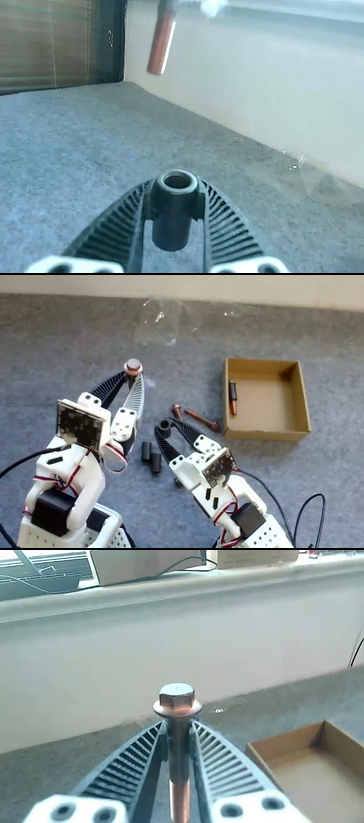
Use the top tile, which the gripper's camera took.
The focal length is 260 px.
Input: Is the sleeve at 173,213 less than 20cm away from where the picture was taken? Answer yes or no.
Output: yes
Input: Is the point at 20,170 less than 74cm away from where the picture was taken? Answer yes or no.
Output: yes
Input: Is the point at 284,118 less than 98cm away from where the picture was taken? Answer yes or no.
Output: yes
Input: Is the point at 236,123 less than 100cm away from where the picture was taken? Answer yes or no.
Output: yes
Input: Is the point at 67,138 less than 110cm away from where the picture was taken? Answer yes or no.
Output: yes
